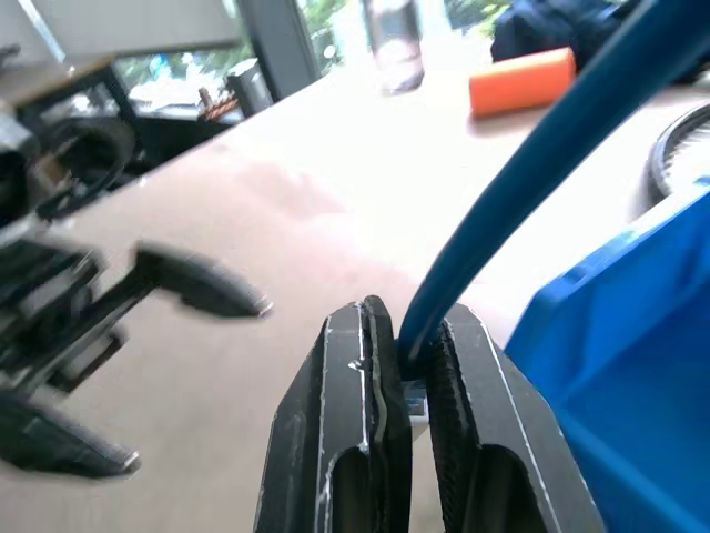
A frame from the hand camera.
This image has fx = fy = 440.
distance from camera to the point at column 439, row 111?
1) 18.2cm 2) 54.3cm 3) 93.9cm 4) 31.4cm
2
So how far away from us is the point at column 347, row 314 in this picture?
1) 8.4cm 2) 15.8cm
1
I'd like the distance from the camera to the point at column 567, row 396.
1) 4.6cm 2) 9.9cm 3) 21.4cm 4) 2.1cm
3
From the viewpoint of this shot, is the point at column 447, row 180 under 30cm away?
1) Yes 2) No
2
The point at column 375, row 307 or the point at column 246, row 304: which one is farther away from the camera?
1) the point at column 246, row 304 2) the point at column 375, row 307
1
